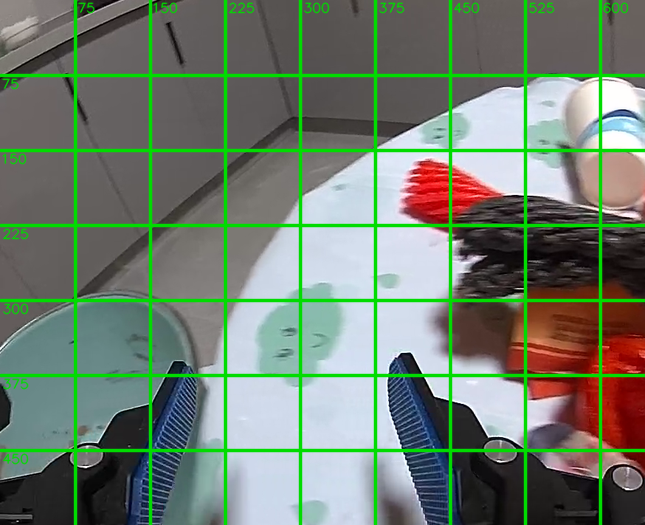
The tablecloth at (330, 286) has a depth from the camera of 0.260 m.
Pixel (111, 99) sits 1.153 m from the camera.
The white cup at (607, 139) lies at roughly 0.249 m from the camera.
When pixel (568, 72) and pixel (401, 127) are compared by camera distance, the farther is pixel (401, 127).
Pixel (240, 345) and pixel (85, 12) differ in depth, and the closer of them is pixel (240, 345).
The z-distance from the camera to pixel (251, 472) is 0.179 m.
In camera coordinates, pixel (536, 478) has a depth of 0.069 m.
